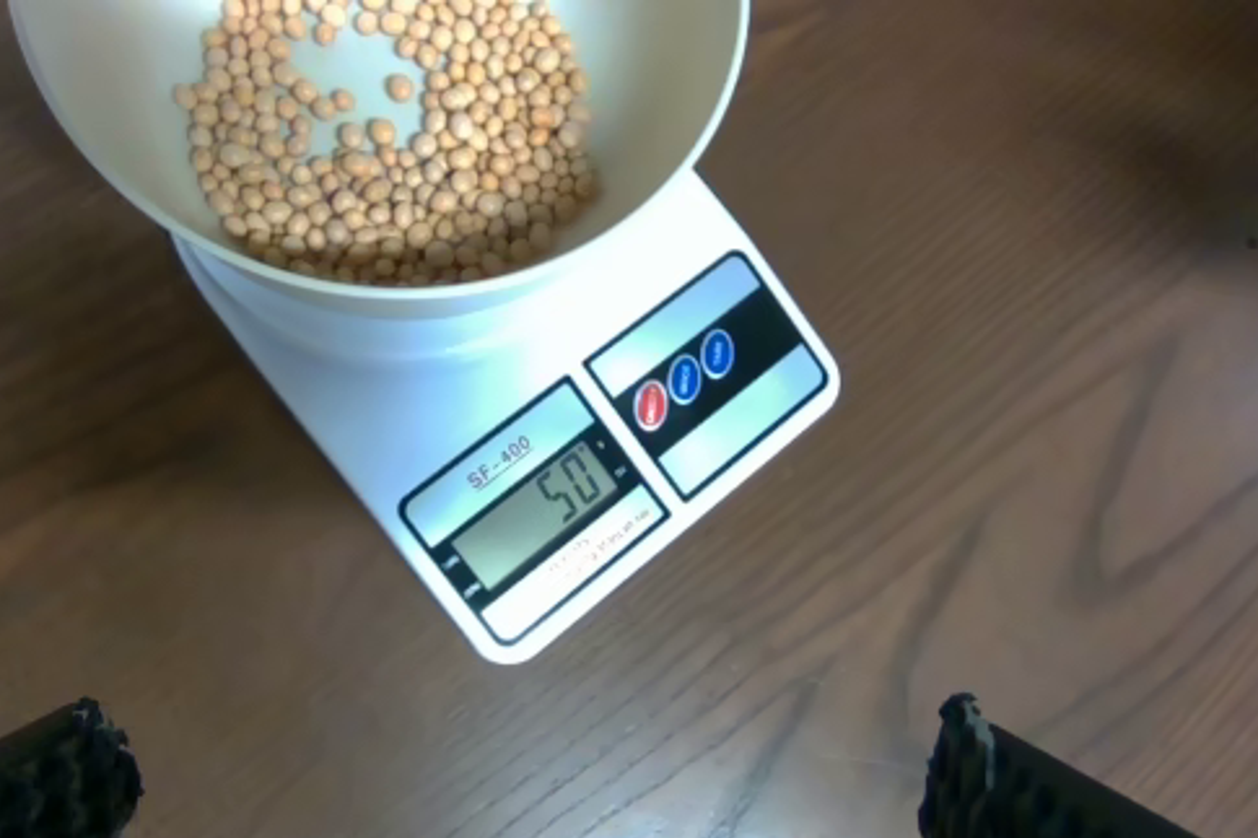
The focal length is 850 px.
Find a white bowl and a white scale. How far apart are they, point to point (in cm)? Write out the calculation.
White bowl: pixel (110, 50), depth ~ 20.7 cm
White scale: pixel (543, 426), depth ~ 26.1 cm
Difference in the image plane ~ 14.1 cm
Depth difference = 26.1 - 20.7 = 5.4 cm
Total distance = sqrt(difference in the image plane**2 + depth difference**2) = sqrt(14.1**2 + 5.4**2) = 15.1 cm
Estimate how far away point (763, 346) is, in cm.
27.7
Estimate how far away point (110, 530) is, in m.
0.257
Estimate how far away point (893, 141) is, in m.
0.318
